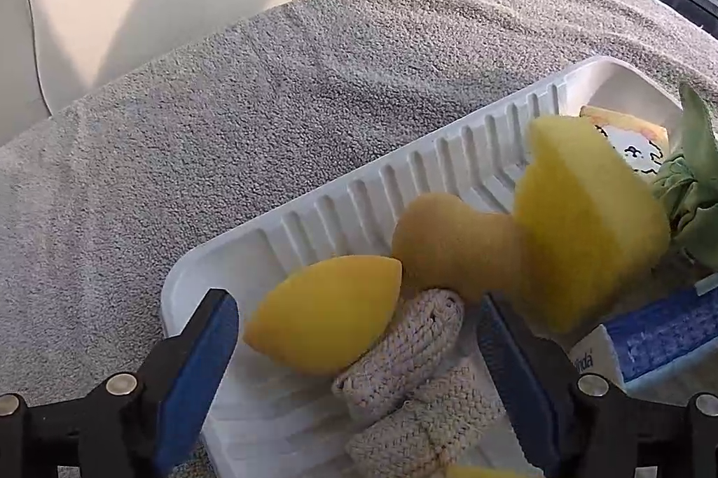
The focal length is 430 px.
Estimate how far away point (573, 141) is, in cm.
13.9
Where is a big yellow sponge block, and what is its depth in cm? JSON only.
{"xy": [581, 222], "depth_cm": 13.0}
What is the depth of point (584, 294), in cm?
13.2
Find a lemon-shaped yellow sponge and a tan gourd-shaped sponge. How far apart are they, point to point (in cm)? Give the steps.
Lemon-shaped yellow sponge: pixel (322, 321), depth ~ 13.3 cm
Tan gourd-shaped sponge: pixel (456, 244), depth ~ 15.1 cm
Offset across the image ~ 5.2 cm
Depth offset = 15.1 - 13.3 = 1.8 cm
Total distance = sqrt(offset across the image**2 + depth offset**2) = sqrt(5.2**2 + 1.8**2) = 5.5 cm
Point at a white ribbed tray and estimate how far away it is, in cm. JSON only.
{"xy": [358, 187], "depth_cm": 18.5}
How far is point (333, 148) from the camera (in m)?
0.239
